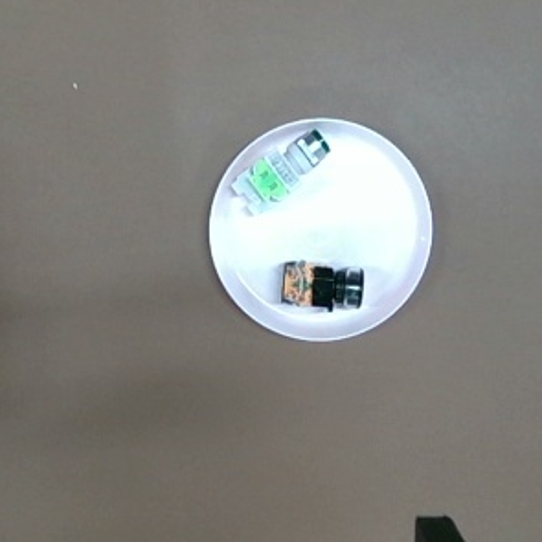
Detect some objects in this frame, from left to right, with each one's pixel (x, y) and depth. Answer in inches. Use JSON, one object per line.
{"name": "small bottle", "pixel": [265, 184], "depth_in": 22.5}
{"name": "small bottle", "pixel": [305, 283], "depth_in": 23.1}
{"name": "white round plate", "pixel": [366, 204], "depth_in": 23.6}

